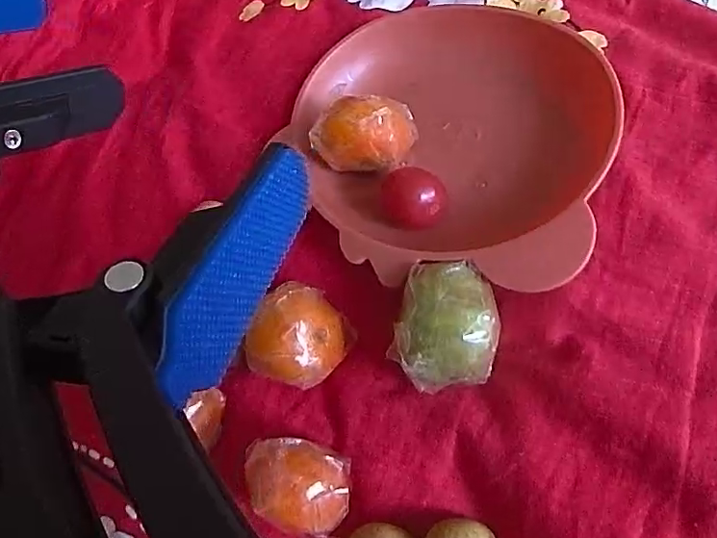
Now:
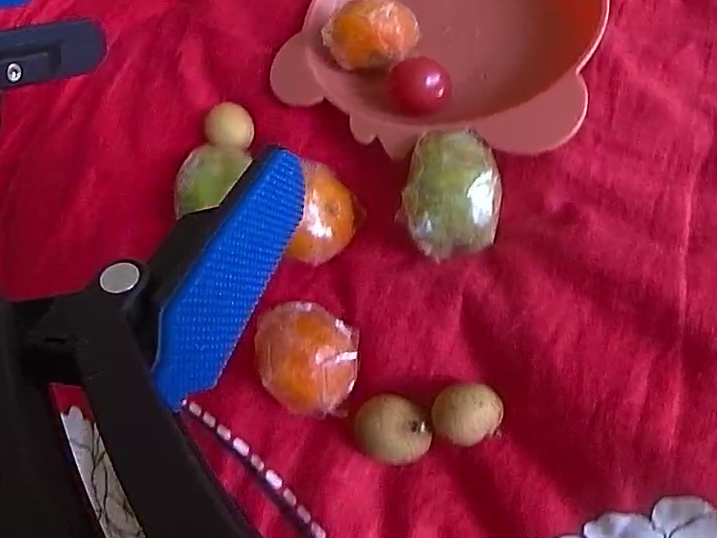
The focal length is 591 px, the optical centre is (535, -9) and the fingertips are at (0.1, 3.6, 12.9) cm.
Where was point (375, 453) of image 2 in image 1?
out of view
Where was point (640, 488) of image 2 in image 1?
out of view
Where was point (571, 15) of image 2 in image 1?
[581, 128]
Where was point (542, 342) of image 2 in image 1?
[538, 486]
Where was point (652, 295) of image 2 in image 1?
[654, 445]
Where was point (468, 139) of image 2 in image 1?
[465, 272]
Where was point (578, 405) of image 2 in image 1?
out of view
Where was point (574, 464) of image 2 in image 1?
out of view
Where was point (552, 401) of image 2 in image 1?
out of view
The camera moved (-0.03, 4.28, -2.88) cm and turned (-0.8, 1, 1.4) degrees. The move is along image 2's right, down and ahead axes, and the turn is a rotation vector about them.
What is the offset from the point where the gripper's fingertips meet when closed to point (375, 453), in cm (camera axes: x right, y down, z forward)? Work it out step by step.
In image 1: out of view, so can't triangulate
Estimated depth ≈ 14.8 cm
Right of the camera ≈ -5.4 cm
Down from the camera ≈ 15.5 cm
From the fingertips = (right, down, depth) - fingertips = (-5.4, 15.5, 14.8) - (0.1, 3.6, 12.9) = (-5.5, 11.9, 1.9) cm
Is that point where the fingertips would close? no
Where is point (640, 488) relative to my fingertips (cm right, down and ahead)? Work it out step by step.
In image 1: out of view, so can't triangulate
Estimated depth ≈ 13.3 cm
Right of the camera ≈ 3.3 cm
Down from the camera ≈ 15.4 cm
From the fingertips = (right, down, depth) - fingertips = (3.3, 15.4, 13.3) - (0.1, 3.6, 12.9) = (3.2, 11.8, 0.4) cm
Is that point where the fingertips would close? no
